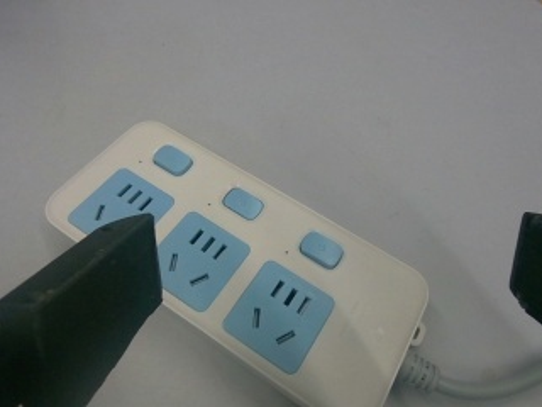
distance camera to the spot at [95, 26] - 27.7 centimetres
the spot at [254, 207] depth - 16.9 centimetres
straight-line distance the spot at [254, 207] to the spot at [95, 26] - 20.7 centimetres
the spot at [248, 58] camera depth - 26.3 centimetres
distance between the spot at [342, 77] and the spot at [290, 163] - 8.5 centimetres
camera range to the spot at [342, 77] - 25.5 centimetres
